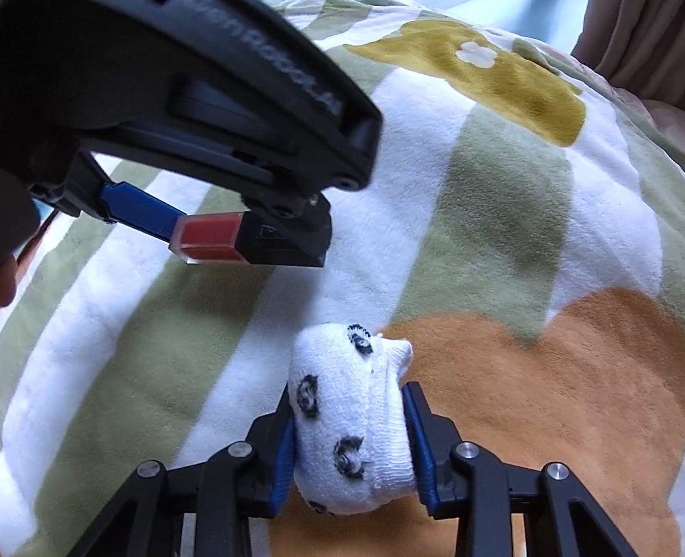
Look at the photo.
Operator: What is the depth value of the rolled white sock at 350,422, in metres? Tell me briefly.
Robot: That's 0.083 meters.
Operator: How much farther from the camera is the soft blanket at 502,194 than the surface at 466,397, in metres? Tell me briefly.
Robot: The soft blanket at 502,194 sits 0.026 meters further back.
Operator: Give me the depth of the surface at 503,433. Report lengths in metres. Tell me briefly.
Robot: 0.109 meters.
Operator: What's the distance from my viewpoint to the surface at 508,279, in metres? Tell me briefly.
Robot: 0.139 meters, roughly.
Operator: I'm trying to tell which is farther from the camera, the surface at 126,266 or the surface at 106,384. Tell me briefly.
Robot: Farther: the surface at 126,266
